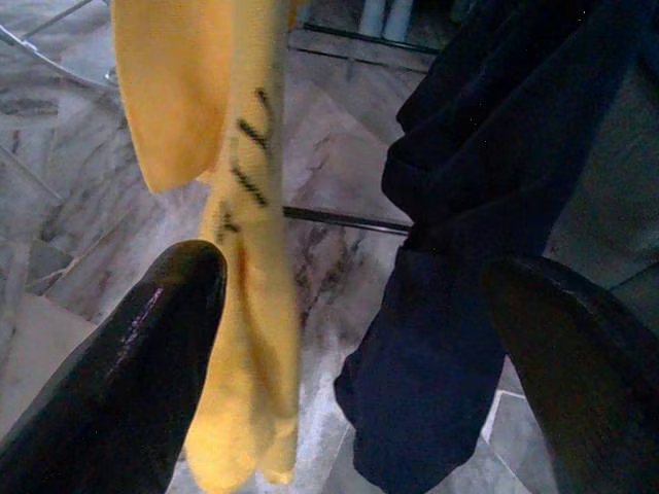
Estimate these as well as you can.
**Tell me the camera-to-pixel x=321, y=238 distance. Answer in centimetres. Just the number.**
91.2

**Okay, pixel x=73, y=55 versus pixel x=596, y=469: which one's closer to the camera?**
pixel x=596, y=469

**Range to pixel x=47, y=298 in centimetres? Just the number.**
76.0

